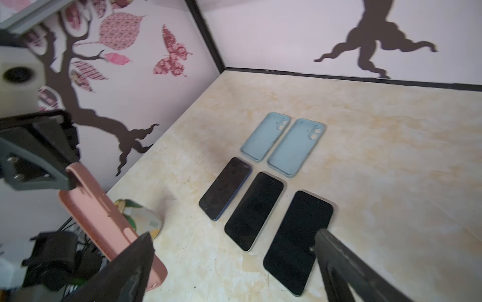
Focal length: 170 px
<question>Is the pink phone case @ column 104, row 217 to the gripper's left or to its right?</question>
<answer>Left</answer>
<question>How much reach is still needed along the approach axis to get level with the pink phone case @ column 104, row 217? A rough figure will do.</question>
<answer>62 mm</answer>
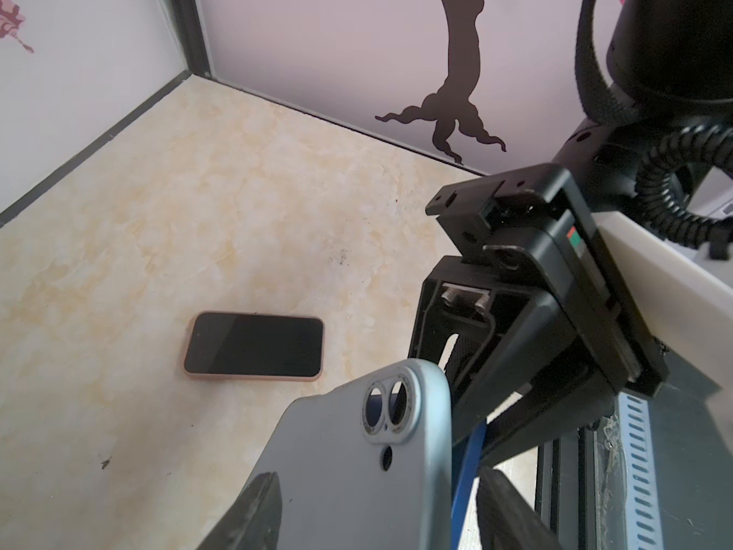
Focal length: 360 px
<question>Is the pink case @ column 254, row 344 to the gripper's left or to its right?</question>
<answer>Left</answer>
<question>How much reach is still needed along the approach axis to get level with the pink case @ column 254, row 344? A rough figure will do.</question>
<answer>278 mm</answer>
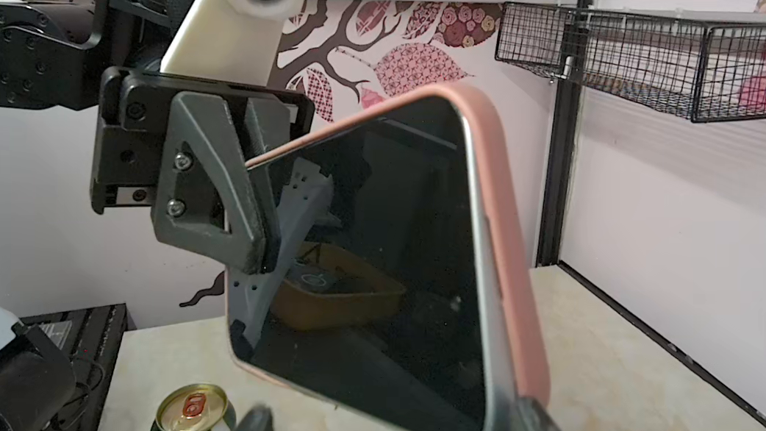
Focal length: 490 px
<question>Is the pink case @ column 517, row 262 to the gripper's left or to its right?</question>
<answer>Right</answer>
<question>How much reach is still needed along the approach axis to get level with the phone @ column 377, row 262? A rough figure will do.</question>
<answer>38 mm</answer>
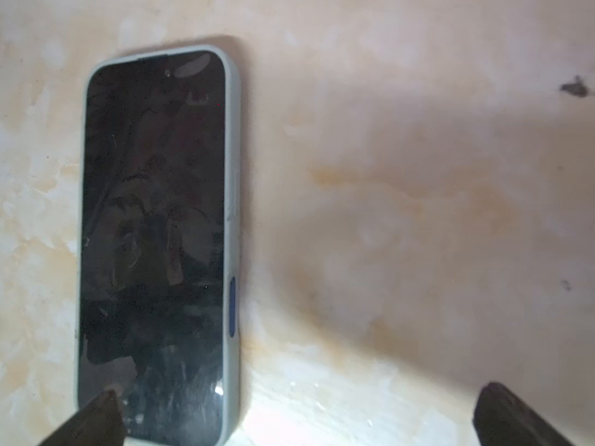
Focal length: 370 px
<question>Is the pale green phone case @ column 233, row 203 to the gripper's left or to its right?</question>
<answer>Left</answer>
<question>How much reach is still needed along the approach axis to get level with the pale green phone case @ column 233, row 203? A rough figure will do.</question>
<answer>67 mm</answer>
